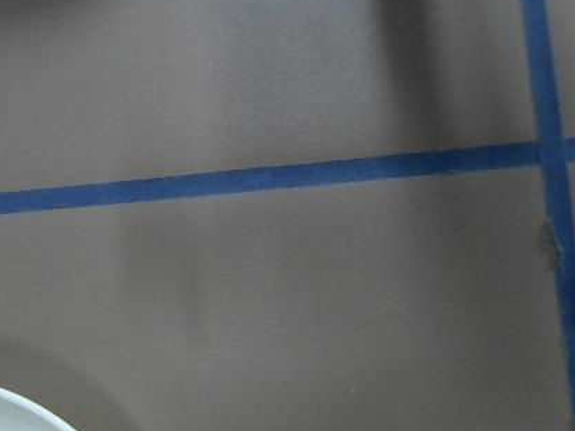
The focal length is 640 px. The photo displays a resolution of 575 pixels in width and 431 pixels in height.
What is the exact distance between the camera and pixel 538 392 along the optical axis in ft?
0.84

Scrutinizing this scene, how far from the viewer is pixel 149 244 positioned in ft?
0.91

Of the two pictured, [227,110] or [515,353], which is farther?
[227,110]

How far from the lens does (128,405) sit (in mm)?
272

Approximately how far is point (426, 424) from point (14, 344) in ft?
0.59

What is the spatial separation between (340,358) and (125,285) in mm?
97

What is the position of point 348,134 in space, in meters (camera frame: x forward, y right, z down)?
(0.275, 0.026, -0.035)

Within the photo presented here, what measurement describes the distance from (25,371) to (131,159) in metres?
0.10

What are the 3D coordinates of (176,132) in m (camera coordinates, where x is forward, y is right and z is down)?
(0.282, -0.049, -0.036)

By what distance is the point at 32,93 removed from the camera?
0.952ft

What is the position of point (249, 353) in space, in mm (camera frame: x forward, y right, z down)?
(269, -16, 58)

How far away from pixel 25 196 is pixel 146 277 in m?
0.07

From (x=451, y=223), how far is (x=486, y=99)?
54mm

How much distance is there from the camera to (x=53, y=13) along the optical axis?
29.4 cm

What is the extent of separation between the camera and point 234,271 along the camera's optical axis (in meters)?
0.27

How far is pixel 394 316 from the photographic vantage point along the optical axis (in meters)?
0.27

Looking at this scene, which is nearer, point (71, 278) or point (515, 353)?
point (515, 353)

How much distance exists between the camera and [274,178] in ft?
0.91

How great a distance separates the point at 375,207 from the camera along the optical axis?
271 millimetres

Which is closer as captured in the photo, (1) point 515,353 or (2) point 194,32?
(1) point 515,353

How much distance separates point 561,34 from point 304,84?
0.355 ft
